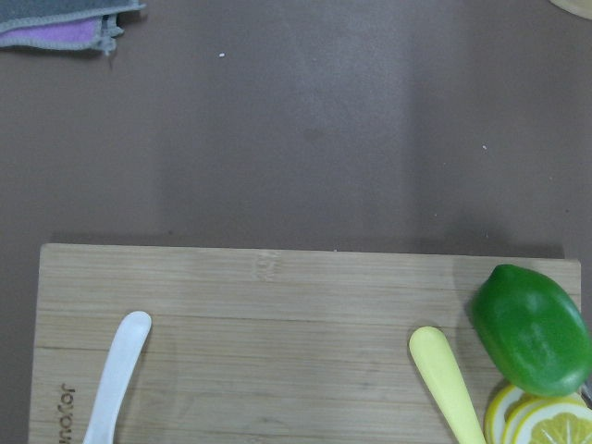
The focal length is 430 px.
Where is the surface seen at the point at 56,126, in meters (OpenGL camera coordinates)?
(-0.162, 0.064, -0.288)

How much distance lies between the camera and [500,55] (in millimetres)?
278

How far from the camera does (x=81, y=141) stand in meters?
0.29

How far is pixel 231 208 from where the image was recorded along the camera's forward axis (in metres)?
0.28

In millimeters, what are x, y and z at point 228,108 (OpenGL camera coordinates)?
(-46, 74, -284)

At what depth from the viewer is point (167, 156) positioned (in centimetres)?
28.3

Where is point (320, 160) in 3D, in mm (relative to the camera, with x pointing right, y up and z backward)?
(15, 39, -279)

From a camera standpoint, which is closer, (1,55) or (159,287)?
(159,287)

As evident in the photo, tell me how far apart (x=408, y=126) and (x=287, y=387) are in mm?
180

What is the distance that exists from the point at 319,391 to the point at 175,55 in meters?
0.23

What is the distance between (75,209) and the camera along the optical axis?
28.3 centimetres

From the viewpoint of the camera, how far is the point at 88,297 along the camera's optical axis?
10.38 inches

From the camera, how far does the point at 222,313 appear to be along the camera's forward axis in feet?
0.85

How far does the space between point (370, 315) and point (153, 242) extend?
146mm

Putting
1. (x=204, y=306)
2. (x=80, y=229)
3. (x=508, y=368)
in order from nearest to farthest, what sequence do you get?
(x=508, y=368) < (x=204, y=306) < (x=80, y=229)

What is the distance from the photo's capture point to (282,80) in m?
0.28

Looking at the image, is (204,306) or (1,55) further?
(1,55)

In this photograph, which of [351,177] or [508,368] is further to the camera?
[351,177]

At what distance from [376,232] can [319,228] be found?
0.04 meters

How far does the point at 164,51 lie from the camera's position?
288 millimetres

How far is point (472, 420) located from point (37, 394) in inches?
10.15

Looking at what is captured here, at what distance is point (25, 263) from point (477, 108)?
31.3cm

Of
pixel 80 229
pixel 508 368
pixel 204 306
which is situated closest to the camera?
pixel 508 368
